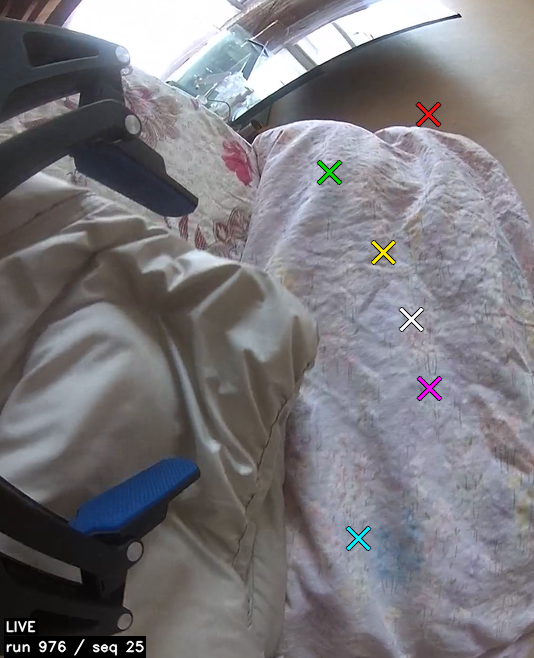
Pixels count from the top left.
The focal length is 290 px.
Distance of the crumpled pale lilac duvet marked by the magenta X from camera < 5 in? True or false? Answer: false
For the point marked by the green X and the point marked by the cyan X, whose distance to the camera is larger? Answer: the point marked by the green X
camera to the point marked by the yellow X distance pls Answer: 9.2 in
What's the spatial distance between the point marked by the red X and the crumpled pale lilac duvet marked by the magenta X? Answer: 24.0 in
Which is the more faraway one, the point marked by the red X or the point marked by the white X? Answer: the point marked by the red X
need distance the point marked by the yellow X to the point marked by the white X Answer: 2.6 in
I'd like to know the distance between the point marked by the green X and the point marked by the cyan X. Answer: 12.5 in
